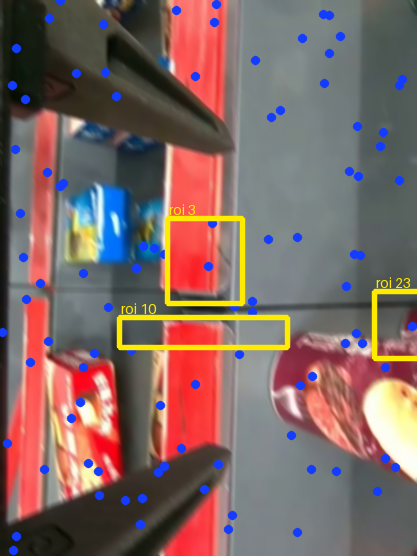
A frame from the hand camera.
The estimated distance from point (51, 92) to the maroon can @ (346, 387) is 20 cm.
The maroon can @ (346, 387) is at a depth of 21 cm.
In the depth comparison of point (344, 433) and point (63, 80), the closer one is point (63, 80).
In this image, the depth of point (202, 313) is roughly 24 cm.
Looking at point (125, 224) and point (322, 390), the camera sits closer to point (322, 390).
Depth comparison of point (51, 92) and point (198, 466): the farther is point (198, 466).
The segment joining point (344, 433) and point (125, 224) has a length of 37 cm.
